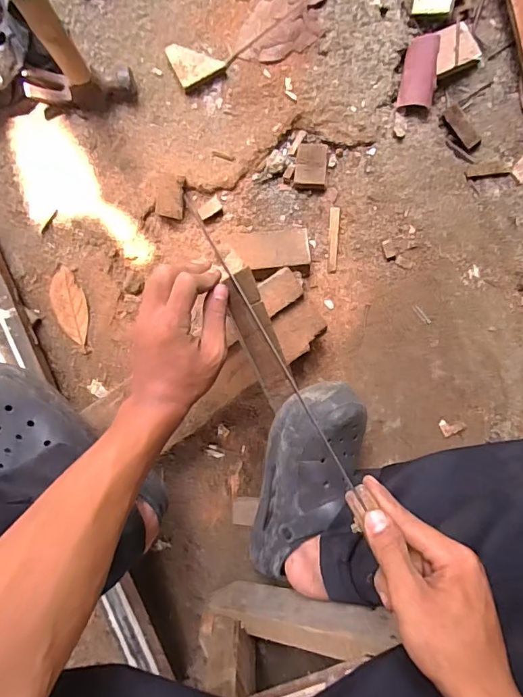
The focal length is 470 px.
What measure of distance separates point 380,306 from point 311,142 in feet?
0.805

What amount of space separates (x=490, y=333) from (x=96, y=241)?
0.559 m

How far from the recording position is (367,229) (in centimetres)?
65.0

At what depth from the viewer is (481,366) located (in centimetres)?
65.7

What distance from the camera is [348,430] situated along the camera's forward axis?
52.7 cm

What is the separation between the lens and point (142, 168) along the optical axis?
0.630 metres

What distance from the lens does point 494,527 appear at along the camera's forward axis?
0.397 metres

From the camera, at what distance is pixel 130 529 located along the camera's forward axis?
1.509 feet

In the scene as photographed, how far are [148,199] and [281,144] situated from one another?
0.645ft

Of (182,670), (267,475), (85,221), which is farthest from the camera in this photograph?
(182,670)

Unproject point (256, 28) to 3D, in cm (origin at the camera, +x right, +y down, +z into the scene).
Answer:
(-0.7, -42.4, 61.9)

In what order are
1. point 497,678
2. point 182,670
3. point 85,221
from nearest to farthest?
point 497,678, point 85,221, point 182,670

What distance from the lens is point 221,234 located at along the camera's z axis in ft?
2.119

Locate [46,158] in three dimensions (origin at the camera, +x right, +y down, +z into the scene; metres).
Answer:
(-0.287, -0.254, 0.624)

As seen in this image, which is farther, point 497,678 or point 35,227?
point 35,227

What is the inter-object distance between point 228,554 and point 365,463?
0.247m

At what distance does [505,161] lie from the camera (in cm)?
64.6

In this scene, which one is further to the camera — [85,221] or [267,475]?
[85,221]

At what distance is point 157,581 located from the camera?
69.4 cm

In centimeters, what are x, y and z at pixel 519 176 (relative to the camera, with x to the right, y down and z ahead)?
(35.4, -23.6, 64.2)

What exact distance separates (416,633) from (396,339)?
1.393 feet

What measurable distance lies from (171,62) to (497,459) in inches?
23.95
